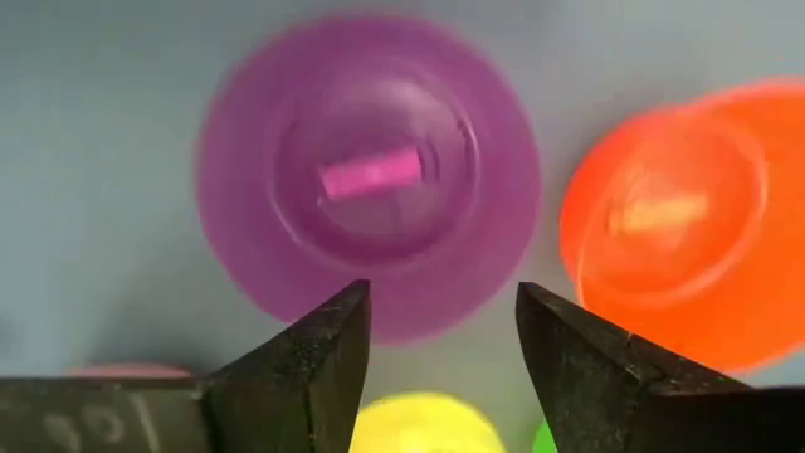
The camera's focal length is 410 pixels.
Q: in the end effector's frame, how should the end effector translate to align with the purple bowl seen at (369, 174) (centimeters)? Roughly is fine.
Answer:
left 3, up 1
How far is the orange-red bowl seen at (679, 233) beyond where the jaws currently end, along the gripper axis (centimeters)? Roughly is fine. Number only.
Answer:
9
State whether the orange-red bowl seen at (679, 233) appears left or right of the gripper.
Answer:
right
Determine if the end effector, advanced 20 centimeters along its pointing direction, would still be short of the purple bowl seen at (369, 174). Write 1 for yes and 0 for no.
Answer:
0
